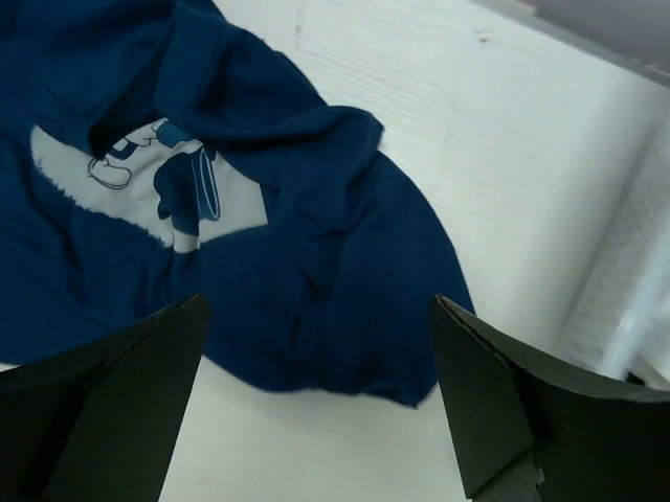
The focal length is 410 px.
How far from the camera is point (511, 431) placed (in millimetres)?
81

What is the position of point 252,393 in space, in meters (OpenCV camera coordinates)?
(-0.060, 0.099, 0.295)

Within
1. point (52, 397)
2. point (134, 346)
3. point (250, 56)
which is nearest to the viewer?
point (52, 397)

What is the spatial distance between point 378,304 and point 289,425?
11.4 centimetres

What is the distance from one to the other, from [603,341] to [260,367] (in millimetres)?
211

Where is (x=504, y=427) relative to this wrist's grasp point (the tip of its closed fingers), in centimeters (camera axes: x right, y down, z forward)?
(4.1, 1.9, -6.5)

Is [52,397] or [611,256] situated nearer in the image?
[52,397]

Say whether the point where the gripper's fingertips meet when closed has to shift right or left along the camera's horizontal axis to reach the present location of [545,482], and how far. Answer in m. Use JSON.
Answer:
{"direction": "right", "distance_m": 0.043}

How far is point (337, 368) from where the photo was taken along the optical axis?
0.886 feet

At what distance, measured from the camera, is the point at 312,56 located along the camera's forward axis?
0.931ft

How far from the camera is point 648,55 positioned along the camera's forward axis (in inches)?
11.60

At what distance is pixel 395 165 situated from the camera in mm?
278

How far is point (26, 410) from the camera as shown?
0.061 metres

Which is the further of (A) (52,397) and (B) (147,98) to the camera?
(B) (147,98)

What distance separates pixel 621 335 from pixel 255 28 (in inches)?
11.54

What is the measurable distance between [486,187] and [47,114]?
29.9 centimetres

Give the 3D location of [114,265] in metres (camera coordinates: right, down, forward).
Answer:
(-0.149, 0.005, 0.274)

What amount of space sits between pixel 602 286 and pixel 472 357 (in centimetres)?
21.7

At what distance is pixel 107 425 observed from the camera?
8.3cm

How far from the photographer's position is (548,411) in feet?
0.220

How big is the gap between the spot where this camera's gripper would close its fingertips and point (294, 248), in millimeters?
116

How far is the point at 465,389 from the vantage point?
0.109m

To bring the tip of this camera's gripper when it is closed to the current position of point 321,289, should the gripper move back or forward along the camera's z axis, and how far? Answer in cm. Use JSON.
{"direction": "forward", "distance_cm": 11.8}

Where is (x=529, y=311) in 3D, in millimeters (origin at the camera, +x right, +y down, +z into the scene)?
(141, 39, 298)

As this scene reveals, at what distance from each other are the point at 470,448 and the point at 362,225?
0.170 metres

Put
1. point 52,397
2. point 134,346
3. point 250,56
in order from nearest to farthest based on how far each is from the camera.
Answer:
1. point 52,397
2. point 134,346
3. point 250,56
